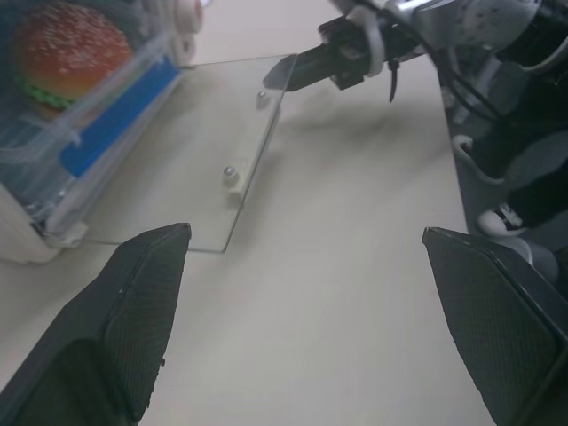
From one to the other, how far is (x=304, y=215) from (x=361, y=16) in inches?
7.25

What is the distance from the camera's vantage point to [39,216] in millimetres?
238

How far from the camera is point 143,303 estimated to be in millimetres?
69

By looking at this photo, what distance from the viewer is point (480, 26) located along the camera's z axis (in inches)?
12.23

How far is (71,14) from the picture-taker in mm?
261

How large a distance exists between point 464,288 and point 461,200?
0.264m

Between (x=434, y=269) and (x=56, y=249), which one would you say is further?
(x=56, y=249)

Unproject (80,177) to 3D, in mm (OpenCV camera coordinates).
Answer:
(-151, -27, 257)

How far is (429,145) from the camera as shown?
35.1 cm

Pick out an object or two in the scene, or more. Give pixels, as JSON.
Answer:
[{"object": "door", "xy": [194, 151]}, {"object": "container", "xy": [80, 97]}]

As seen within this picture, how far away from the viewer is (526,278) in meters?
0.068

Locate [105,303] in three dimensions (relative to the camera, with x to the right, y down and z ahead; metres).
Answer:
(-0.032, 0.016, 0.061)

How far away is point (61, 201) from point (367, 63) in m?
0.282

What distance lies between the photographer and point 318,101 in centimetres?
38.4

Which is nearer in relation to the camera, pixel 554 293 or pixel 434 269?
pixel 554 293

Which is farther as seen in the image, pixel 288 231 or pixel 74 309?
pixel 288 231

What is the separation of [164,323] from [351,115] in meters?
0.335

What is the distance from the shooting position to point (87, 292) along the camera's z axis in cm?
6.4
